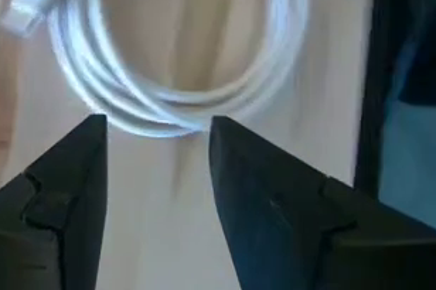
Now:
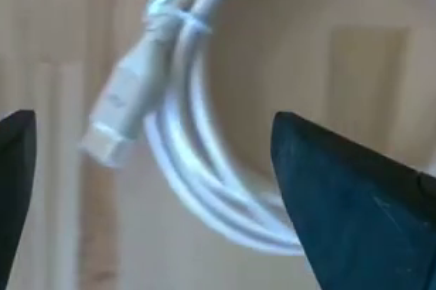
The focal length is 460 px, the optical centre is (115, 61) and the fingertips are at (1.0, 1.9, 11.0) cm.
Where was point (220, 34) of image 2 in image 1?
out of view
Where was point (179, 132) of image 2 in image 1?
[77, 24]
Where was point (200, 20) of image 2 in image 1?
out of view
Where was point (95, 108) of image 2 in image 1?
out of view
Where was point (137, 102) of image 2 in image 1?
out of view
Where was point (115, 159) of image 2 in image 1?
[28, 30]
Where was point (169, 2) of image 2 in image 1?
out of view
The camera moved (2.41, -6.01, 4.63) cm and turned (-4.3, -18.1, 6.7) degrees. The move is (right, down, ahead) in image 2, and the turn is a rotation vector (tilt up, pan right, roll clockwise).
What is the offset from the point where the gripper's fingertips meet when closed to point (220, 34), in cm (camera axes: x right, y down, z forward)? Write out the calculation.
Match in image 1: out of view, so can't triangulate
Estimated depth ≈ 17.4 cm
Right of the camera = (x - centre x) * depth / focal length = (220 - 115) * 17.4 / 460 = 4.0 cm
Down from the camera = (y - centre y) * depth / focal length = (34 - 61) * 17.4 / 460 = -1.0 cm
From the fingertips = (right, down, depth) - fingertips = (4.0, -1.0, 17.4) - (1.0, 1.9, 11.0) = (3.0, -2.9, 6.4) cm
Between the fingers? no
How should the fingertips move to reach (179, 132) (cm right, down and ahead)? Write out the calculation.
Match in image 1: (77, 24)
Lens distortion: small
Corrected for the turn = (77, 24) rotated by (4.3, 18.1, -6.7) degrees = (218, -16)
Shift in y = -16 - 132 = -148 px
Pixels from centre = -16 - 61 = -77 px
Depth = (focal length * move down - pixels from centre * move ahead) / shift = (460 * (-6.01) - (-77) * 4.63) / (-148) = (-2764.6 - (-356.51)) / (-148) = -2408.09 / (-148) = 16.3 cm
Right of the camera = (x - centre x) * depth / focal length = (179 - 115) * 16.3 / 460 = 2.3 cm
Down from the camera = (y - centre y) * depth / focal length = (132 - 61) * 16.3 / 460 = 2.5 cm
From the fingertips = (right, down, depth) - fingertips = (2.3, 2.5, 16.3) - (1.0, 1.9, 11.0) = (1.3, 0.6, 5.3) cm
Between the fingers? no
